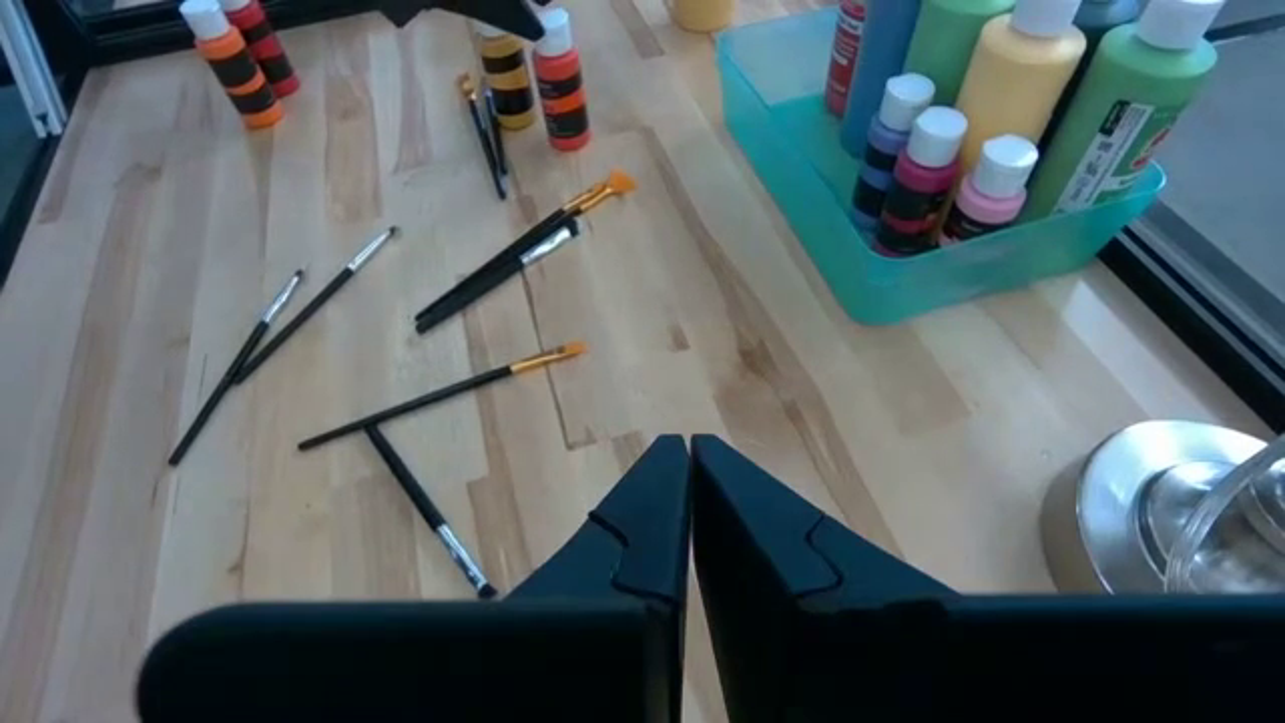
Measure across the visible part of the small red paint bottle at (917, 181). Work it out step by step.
Real size ≈ 3.1 cm
Edge pixels: (894, 174), (948, 190)
Apparent size = √((948 - 894)² + (190 - 174)²) = 56 px
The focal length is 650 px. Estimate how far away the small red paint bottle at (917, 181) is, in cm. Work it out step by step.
Distance = focal length × real size / apparent size = 650 × 3.1 / 56 = 36.0 cm
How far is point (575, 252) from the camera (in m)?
0.447
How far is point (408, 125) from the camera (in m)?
0.546
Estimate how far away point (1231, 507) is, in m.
0.261
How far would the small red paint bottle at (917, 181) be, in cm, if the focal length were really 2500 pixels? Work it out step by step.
Distance = focal length × real size / apparent size = 2500 × 3.1 / 56 = 138.4 cm
